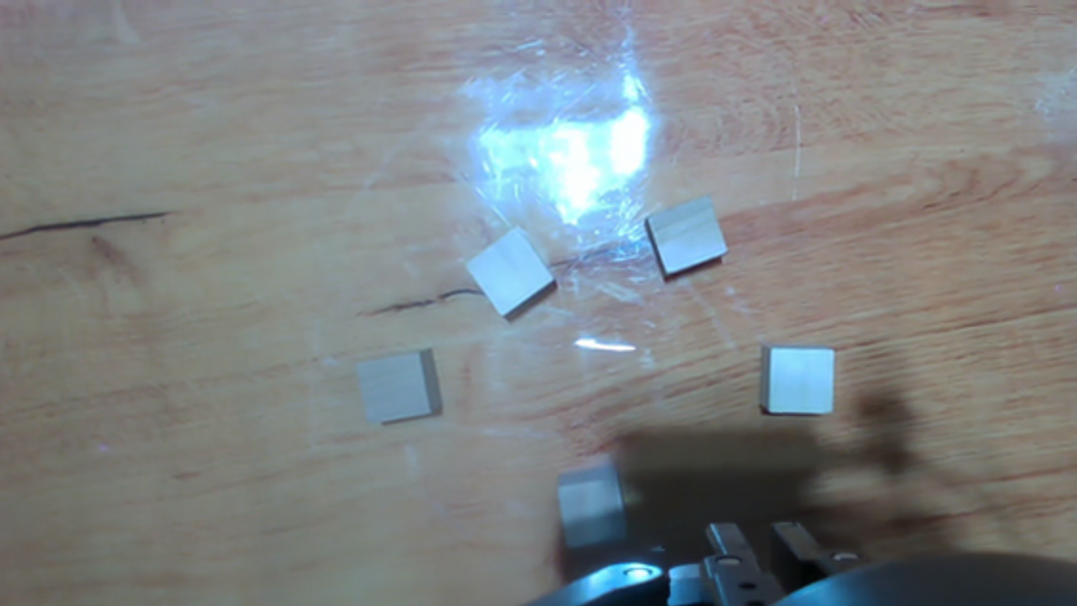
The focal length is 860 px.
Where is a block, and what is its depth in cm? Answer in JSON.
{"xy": [399, 382], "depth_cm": 39.3}
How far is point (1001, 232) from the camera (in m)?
0.424
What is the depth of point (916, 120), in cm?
41.9
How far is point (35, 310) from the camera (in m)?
0.417
